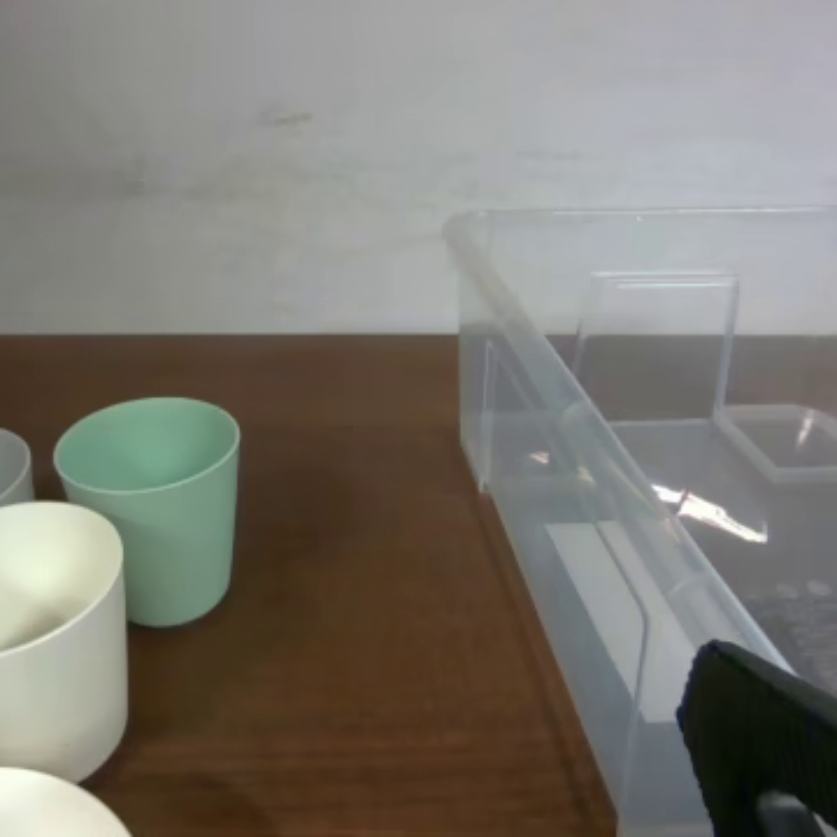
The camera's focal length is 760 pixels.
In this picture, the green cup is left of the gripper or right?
left

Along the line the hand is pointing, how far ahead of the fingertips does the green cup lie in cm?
24.1

